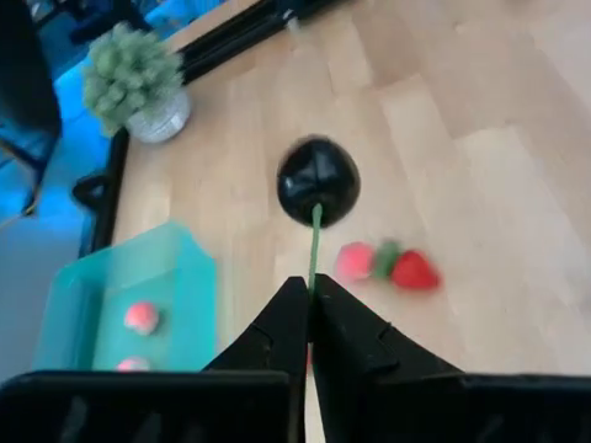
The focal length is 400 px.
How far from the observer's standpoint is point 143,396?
34 millimetres

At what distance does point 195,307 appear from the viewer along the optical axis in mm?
363

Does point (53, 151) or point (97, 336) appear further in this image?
point (53, 151)

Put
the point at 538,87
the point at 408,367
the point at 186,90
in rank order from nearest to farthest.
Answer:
the point at 408,367
the point at 538,87
the point at 186,90

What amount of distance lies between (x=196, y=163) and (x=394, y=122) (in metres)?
0.26

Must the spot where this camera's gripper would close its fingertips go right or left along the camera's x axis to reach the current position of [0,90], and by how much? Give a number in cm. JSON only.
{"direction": "left", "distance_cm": 7.3}

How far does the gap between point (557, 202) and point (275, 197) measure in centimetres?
24.8

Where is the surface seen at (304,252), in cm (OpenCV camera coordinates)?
(0.8, 3.0, 37.8)

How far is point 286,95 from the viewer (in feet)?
1.65

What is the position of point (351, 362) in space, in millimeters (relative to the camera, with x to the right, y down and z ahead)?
(9, 24, 68)

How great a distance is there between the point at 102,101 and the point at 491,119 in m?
0.44

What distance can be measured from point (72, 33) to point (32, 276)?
5.357ft

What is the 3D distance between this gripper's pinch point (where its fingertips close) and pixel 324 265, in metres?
0.25

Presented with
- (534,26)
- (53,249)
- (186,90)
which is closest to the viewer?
(534,26)

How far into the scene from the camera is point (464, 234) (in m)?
0.32

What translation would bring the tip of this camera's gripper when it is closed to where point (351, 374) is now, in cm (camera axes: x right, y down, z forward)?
(0.6, 0.6, -4.1)

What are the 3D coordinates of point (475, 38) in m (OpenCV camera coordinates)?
(0.179, -0.182, 0.407)

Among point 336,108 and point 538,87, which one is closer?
point 538,87

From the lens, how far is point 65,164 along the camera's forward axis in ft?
9.07

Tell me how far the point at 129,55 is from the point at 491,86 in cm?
41.3

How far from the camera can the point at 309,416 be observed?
30.4cm

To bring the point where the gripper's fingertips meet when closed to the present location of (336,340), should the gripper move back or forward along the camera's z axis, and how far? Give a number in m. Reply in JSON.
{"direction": "back", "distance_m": 0.034}

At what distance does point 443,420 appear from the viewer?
0.129 ft

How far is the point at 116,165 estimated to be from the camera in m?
0.59

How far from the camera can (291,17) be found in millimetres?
562

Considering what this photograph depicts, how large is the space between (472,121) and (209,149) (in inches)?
12.37

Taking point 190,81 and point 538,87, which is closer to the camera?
point 538,87
